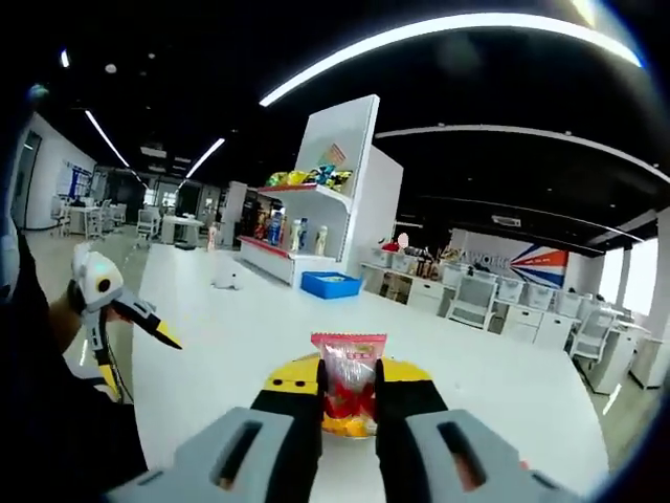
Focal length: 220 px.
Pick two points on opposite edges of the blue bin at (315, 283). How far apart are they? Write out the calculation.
Real size ≈ 31.7 cm
Opposite edges: (300, 285), (360, 285)
Size in the image = 360 − 300 = 60 px
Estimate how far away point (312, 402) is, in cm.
6.4
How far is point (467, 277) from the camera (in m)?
2.05
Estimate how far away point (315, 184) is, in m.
1.10
